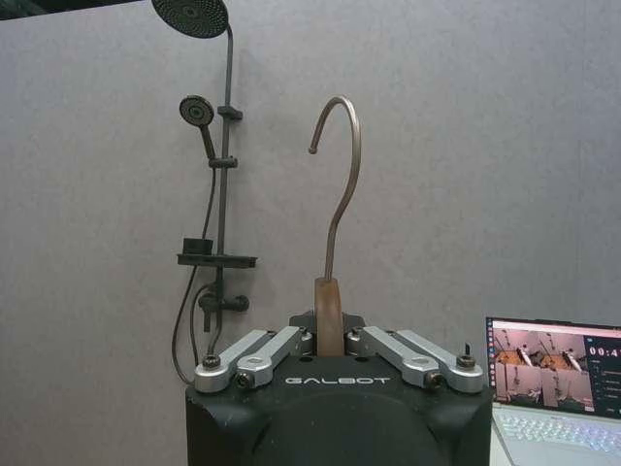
(1) In the actual world, the surface at <521, 200> is how far from the surface at <594, 358>? Answer in meters.
Solution: 0.50 m
(2) Looking at this photo, would you say the surface at <182, 184> is nearer to the camera than the surface at <521, 200>? (yes/no)
Solution: no
(3) Estimate depth: the surface at <594, 358>. Answer in meters.
Solution: 1.00 m
(4) The surface at <468, 251> is how far from the camera? Answer in meters.
Solution: 1.27 m
(5) what's the real distance the surface at <182, 184> to the surface at <325, 86>
Answer in meters.
Solution: 0.69 m
(6) For this image, determine the depth of the surface at <278, 79>. Answer in meters.
Solution: 1.45 m
(7) Work out how far the surface at <325, 86> is from the camera's viewpoint. Answer in meters.
Solution: 1.40 m
